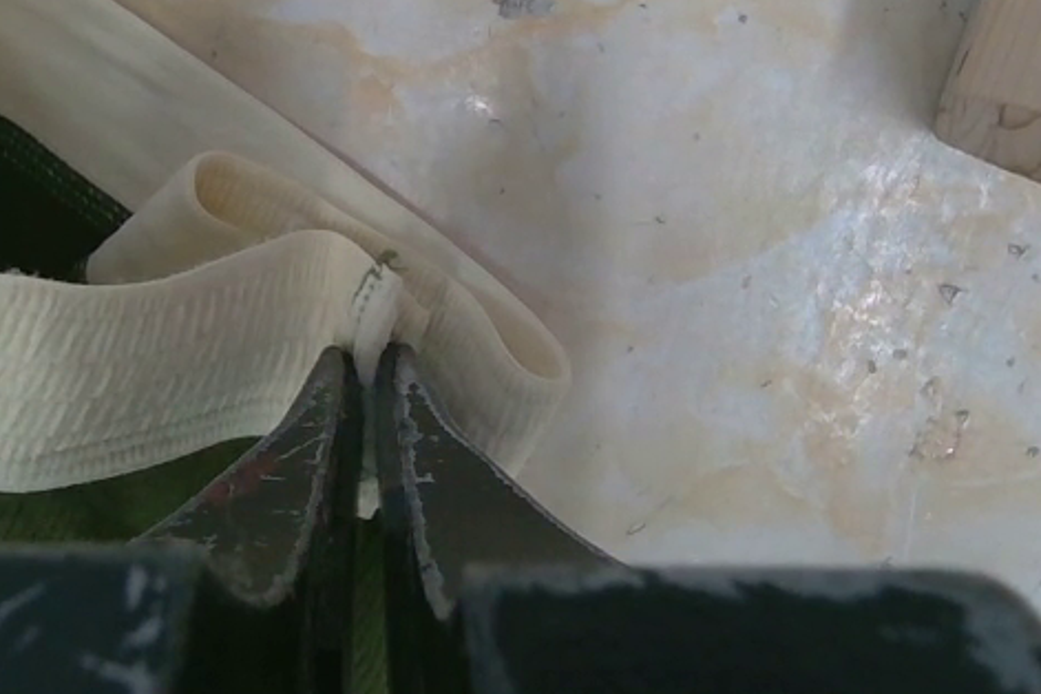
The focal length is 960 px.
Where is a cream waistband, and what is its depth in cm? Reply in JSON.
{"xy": [32, 383], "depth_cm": 12.5}
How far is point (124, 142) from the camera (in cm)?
15.0
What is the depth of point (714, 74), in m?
0.134
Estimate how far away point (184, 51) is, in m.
0.147
